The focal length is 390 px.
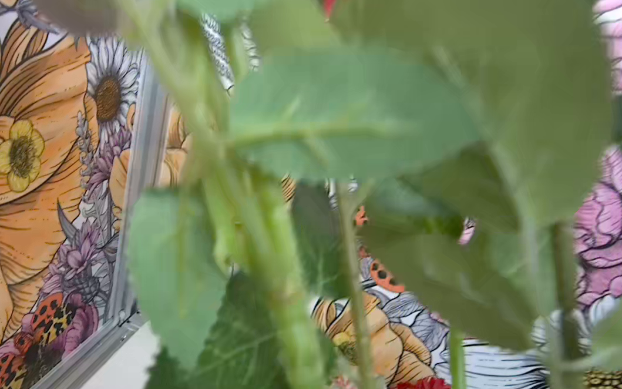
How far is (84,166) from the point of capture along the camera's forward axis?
1.381ft

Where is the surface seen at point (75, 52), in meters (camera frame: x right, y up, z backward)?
(-0.238, 0.135, -0.365)

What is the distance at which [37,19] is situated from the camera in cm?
30.8

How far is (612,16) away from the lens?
48.1 centimetres

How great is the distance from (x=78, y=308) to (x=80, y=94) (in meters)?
0.275

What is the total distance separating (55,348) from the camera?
1.470ft

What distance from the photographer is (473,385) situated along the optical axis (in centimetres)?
56.6

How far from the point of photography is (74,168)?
406 mm

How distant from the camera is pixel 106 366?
0.439 meters

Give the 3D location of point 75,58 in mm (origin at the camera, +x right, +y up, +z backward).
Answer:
(-240, 130, -367)

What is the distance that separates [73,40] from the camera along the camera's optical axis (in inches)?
14.12

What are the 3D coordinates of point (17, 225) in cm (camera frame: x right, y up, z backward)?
(-29.0, -2.8, -33.8)

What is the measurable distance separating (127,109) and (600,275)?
1.940 feet

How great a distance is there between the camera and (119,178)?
506mm
